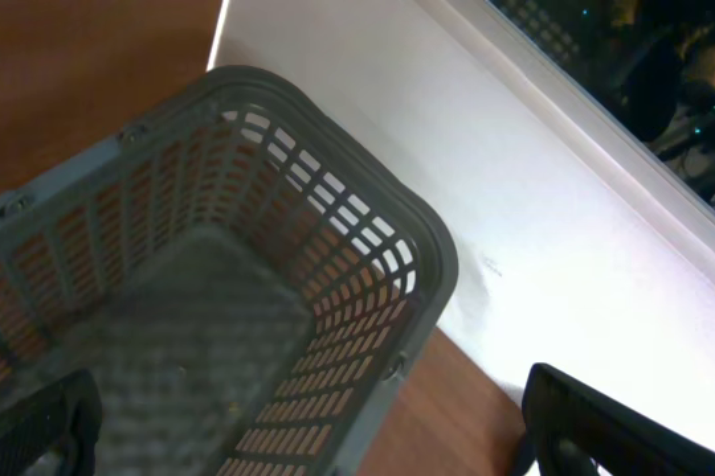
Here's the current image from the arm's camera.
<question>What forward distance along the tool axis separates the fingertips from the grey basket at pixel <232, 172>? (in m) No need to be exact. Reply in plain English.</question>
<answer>Projected onto the approach axis, the distance from the fingertips to the grey basket at pixel <232, 172> comes to 0.43 m.</answer>
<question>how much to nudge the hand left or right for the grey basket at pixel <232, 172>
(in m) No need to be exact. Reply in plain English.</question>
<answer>The left/right gap between the gripper fingers and the grey basket at pixel <232, 172> measures 0.10 m to the left.</answer>
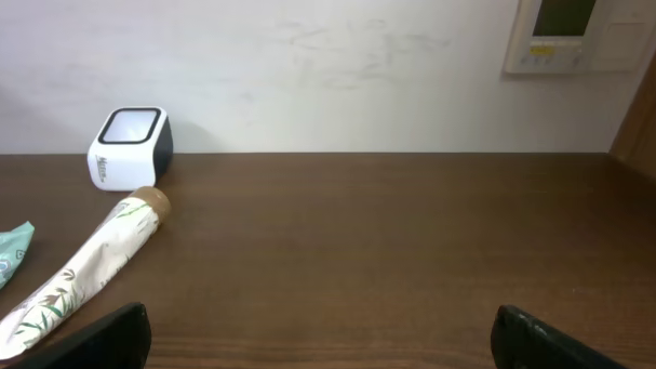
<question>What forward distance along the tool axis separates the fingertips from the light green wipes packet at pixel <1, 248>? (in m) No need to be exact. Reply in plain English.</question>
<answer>Projected onto the approach axis, the distance from the fingertips to the light green wipes packet at pixel <1, 248> comes to 0.21 m.</answer>
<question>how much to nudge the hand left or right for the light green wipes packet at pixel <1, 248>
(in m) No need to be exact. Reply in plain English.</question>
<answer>The left/right gap between the gripper fingers and the light green wipes packet at pixel <1, 248> measures 0.31 m to the left.</answer>
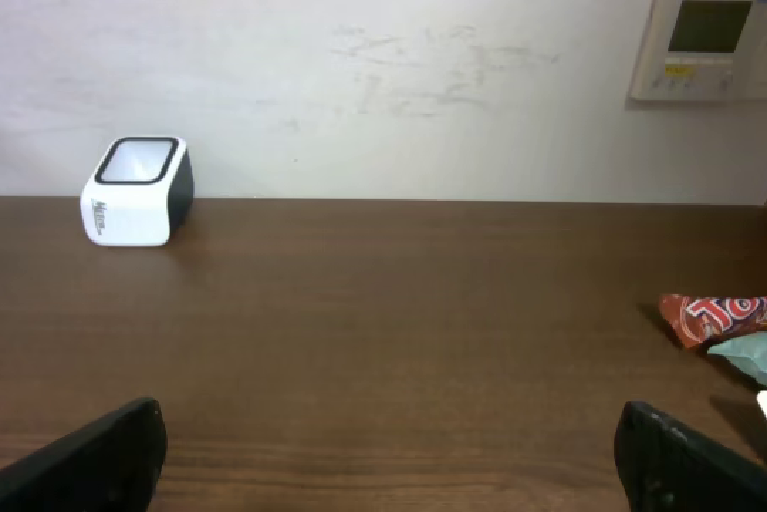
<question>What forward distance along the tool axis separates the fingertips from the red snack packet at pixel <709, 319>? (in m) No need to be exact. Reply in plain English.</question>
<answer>Projected onto the approach axis, the distance from the fingertips to the red snack packet at pixel <709, 319> comes to 0.24 m.</answer>
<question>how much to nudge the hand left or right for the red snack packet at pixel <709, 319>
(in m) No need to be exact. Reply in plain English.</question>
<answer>The left/right gap between the gripper fingers and the red snack packet at pixel <709, 319> measures 0.26 m to the right.</answer>
